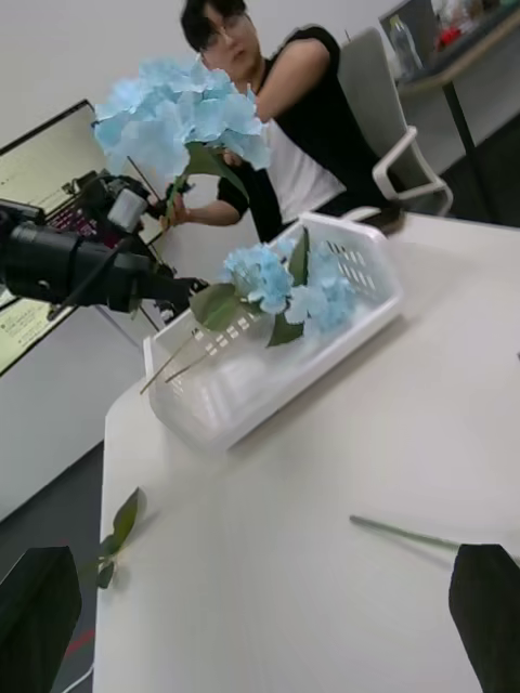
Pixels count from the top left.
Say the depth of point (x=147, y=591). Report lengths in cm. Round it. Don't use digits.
forty-nine centimetres
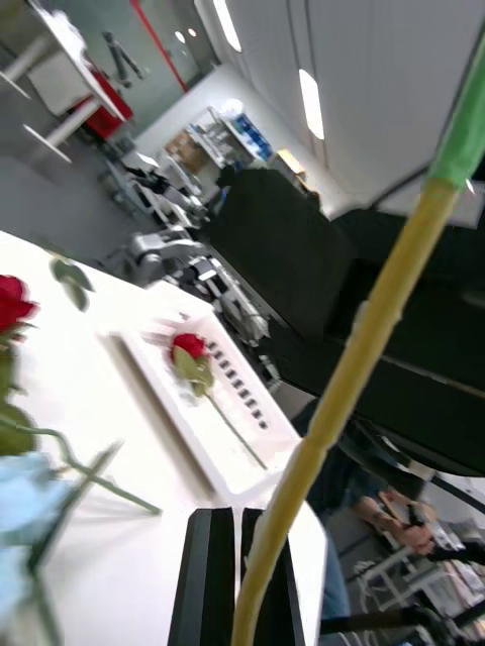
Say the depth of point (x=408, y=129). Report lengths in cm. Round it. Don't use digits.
four hundred thirty-six centimetres
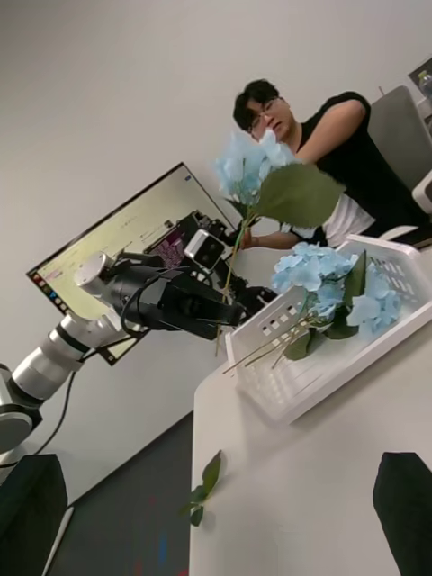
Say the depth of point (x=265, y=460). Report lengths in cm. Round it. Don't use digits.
fifty-nine centimetres
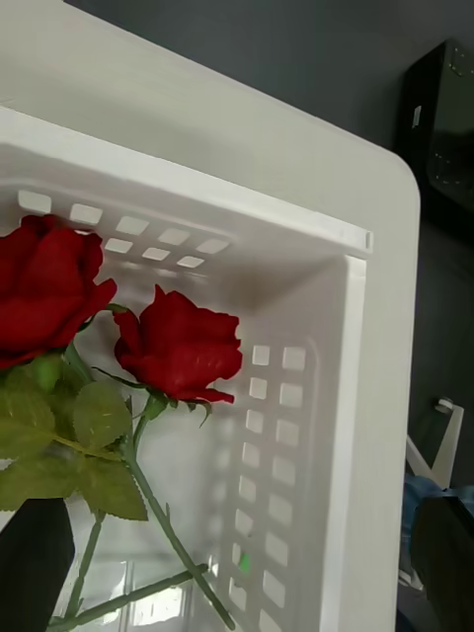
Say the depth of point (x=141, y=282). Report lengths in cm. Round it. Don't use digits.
twenty-eight centimetres
